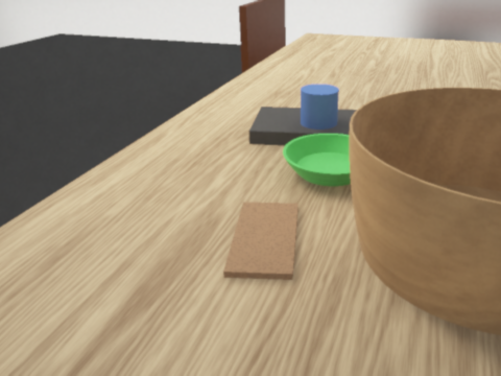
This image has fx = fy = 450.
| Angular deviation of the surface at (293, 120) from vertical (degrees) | 90 |
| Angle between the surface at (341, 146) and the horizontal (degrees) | 53 |
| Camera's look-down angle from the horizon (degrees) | 29 |
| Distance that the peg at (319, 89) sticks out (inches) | 1 |
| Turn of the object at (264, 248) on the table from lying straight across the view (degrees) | 82 |
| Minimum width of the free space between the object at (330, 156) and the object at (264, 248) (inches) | 1 |
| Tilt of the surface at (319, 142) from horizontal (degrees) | 56 |
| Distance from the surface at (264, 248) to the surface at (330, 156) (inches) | 5 |
